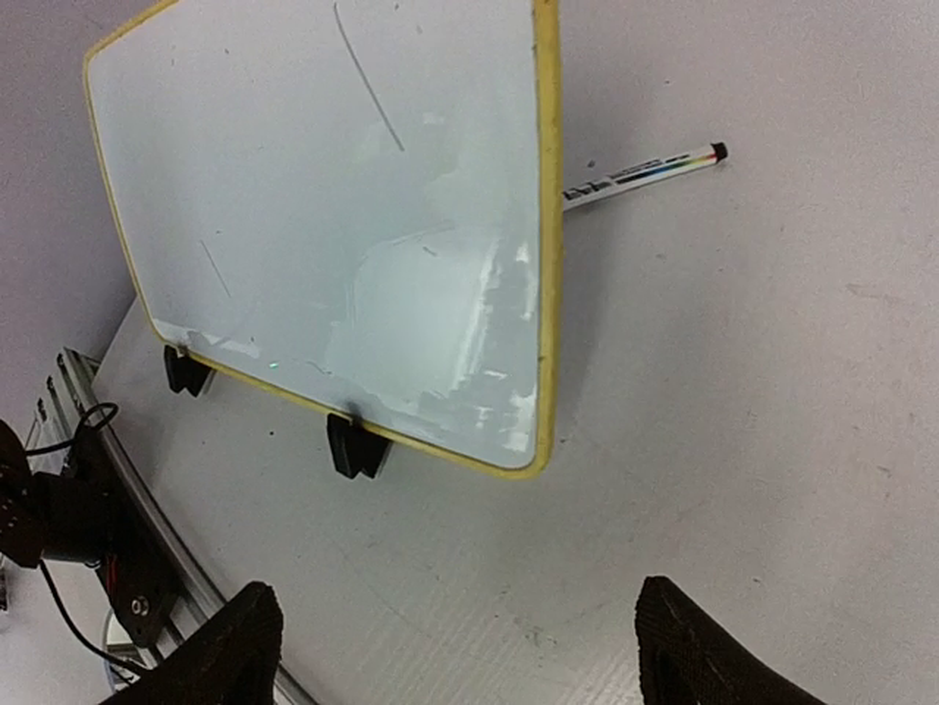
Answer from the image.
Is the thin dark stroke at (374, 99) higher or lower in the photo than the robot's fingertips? higher
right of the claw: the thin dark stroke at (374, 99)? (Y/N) N
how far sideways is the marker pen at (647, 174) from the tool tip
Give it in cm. right 9.9 cm
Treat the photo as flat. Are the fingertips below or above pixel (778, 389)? below
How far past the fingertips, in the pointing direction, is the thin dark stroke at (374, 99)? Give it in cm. 10.7 cm
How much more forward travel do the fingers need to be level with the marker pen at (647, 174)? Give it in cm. 20.2 cm
